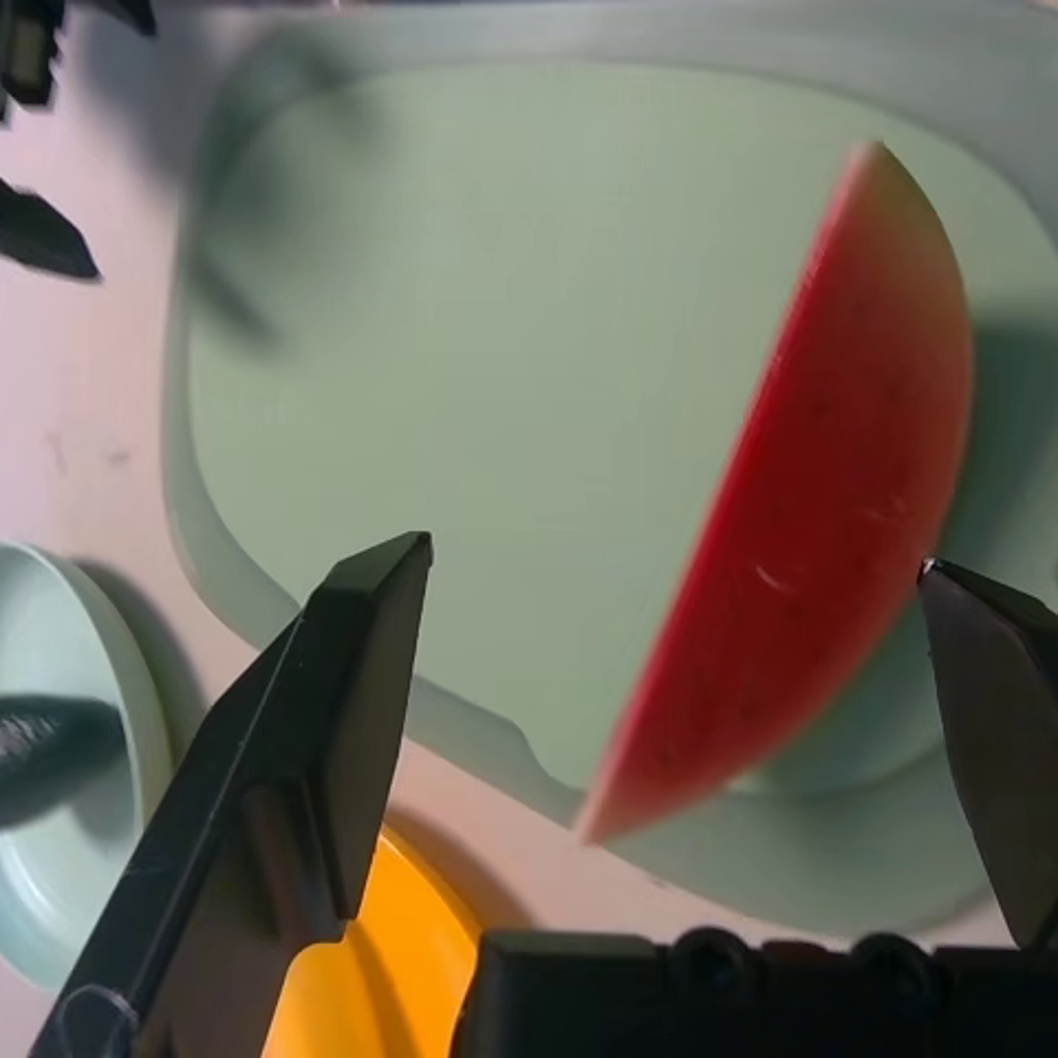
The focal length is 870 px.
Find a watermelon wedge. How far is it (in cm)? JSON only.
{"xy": [834, 497], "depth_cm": 15.7}
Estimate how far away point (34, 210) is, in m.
0.292
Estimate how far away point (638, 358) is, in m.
0.234
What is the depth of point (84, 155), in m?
0.397
